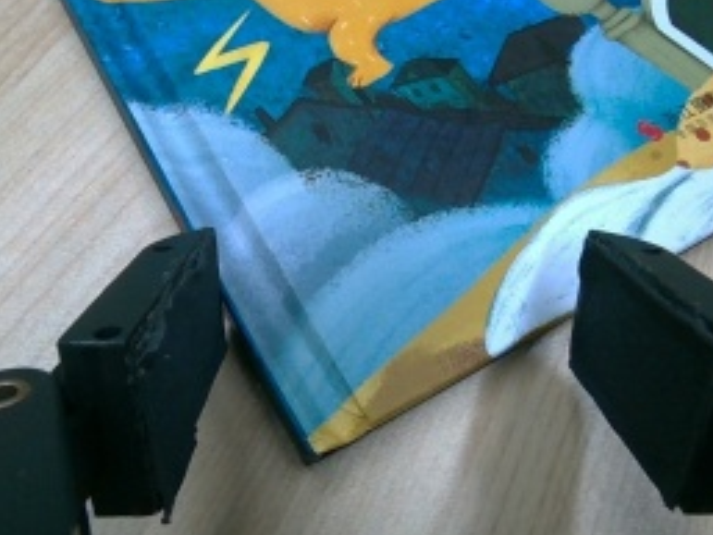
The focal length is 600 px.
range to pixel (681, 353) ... 72 millimeters
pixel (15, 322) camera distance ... 106 millimeters
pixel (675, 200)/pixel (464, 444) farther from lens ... pixel (675, 200)
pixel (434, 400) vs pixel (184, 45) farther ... pixel (184, 45)
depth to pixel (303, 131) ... 121 millimeters
